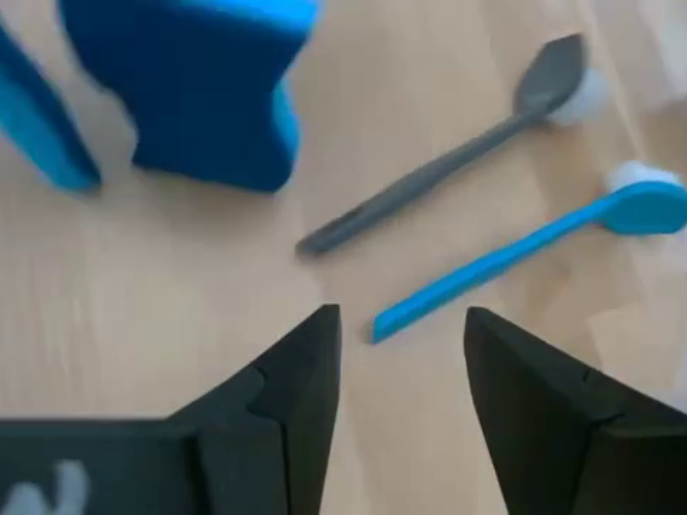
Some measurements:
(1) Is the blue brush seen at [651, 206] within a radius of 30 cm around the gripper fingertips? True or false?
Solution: True.
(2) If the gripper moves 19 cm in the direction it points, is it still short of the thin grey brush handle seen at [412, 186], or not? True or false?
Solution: False.
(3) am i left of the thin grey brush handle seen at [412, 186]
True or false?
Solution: True.
